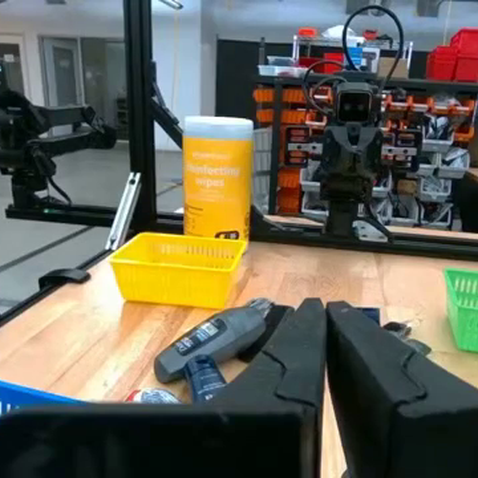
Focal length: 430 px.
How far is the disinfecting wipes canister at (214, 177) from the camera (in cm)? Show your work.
Physical size ≈ 10.5 cm
Opposite edges: (183, 177), (252, 177)
Size in the image = 252 - 183 = 69 px
Depth = focal length × physical size / size in the image = 430 × 10.5 / 69 = 65.4 cm
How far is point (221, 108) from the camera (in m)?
4.324
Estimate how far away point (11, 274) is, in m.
2.389
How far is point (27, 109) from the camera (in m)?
0.714
